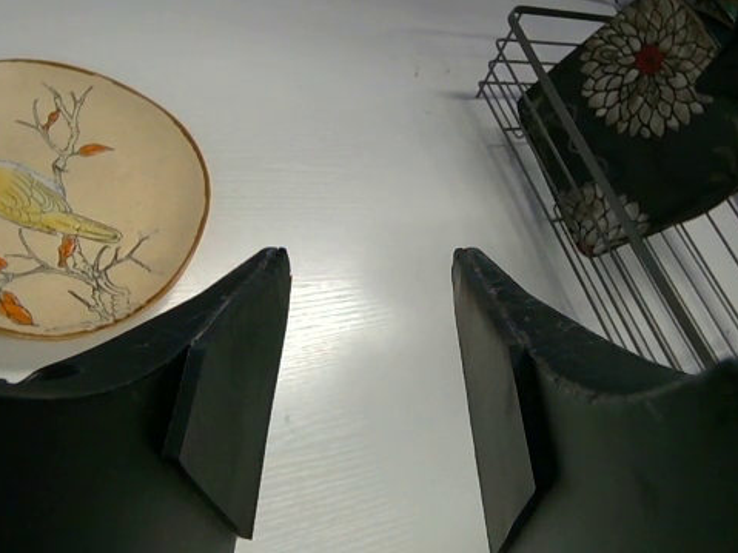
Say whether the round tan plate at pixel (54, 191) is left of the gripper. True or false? true
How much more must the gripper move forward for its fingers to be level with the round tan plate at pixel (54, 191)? That'd be 16.4 cm.
